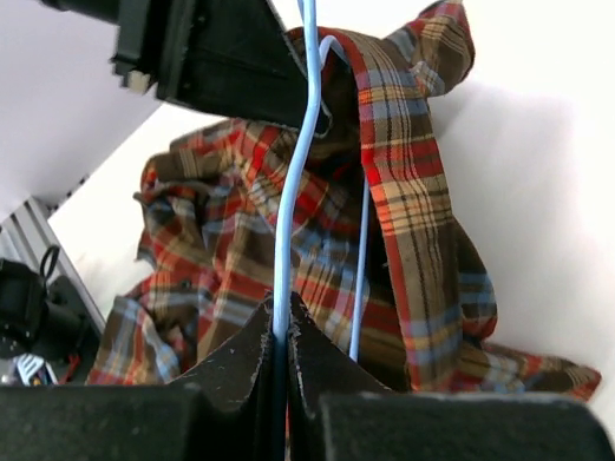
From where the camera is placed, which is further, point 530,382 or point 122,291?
point 122,291

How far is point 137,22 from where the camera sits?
0.180 m

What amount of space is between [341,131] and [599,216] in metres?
0.279

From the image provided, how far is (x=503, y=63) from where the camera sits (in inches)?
20.55

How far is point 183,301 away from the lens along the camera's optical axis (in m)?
0.502

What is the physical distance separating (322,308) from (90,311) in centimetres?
39.2

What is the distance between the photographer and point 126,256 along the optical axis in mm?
600

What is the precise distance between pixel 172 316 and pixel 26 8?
468 millimetres

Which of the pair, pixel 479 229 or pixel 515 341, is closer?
pixel 515 341

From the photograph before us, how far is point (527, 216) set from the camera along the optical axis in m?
0.432

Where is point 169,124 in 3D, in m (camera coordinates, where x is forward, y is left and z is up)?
(0.700, 0.211, 0.162)

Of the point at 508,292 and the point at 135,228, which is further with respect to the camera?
the point at 135,228

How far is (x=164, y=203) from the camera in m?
0.558

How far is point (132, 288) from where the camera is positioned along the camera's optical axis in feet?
1.870

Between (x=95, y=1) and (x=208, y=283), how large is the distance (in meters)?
0.346

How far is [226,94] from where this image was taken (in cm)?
22.0

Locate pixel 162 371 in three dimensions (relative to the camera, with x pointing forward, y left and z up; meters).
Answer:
(0.409, 0.131, -0.128)
